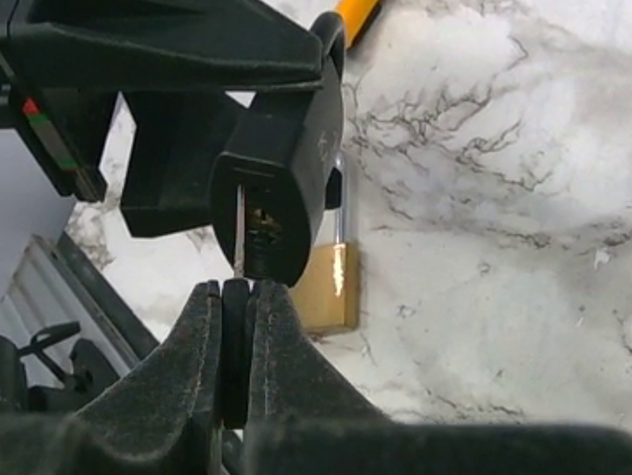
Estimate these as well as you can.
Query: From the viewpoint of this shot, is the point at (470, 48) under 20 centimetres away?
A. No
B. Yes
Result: A
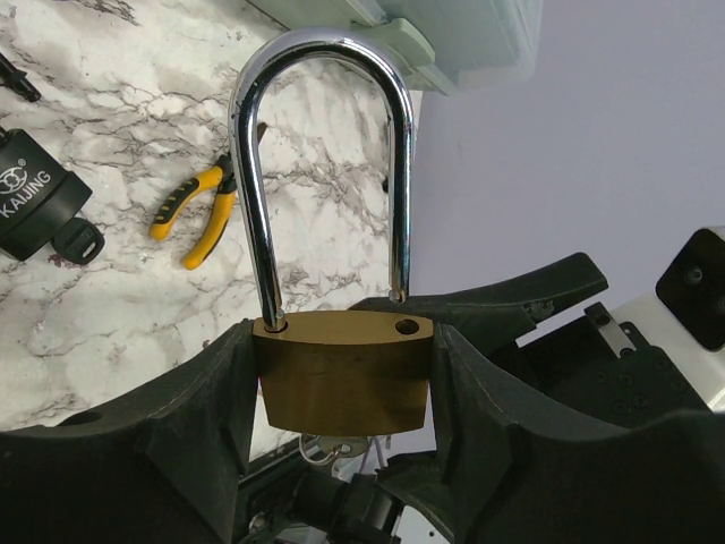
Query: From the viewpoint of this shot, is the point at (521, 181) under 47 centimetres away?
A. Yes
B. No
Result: B
